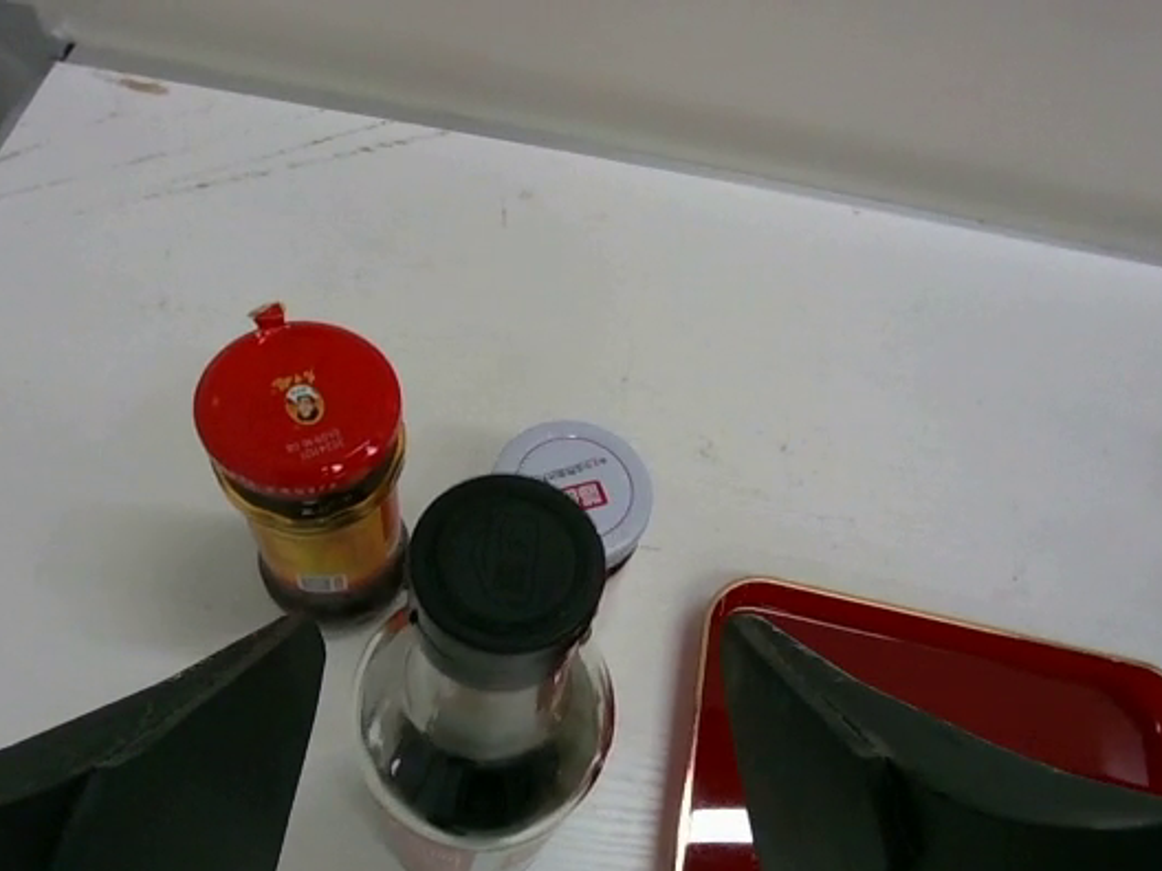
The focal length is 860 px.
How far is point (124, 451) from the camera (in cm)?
41.2
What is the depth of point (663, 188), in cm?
53.7
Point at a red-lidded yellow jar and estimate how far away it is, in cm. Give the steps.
Location: (300, 423)
Edges: (213, 464), (402, 459)
Span in pixels = √((402 − 213)² + (464 − 459)²) = 189 px
Real span ≈ 6.2 cm
Depth = focal length × real span / span in pixels = 860 × 6.2 / 189 = 28.2 cm
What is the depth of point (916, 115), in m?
0.53
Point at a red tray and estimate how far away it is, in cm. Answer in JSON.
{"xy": [1101, 715], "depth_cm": 40.5}
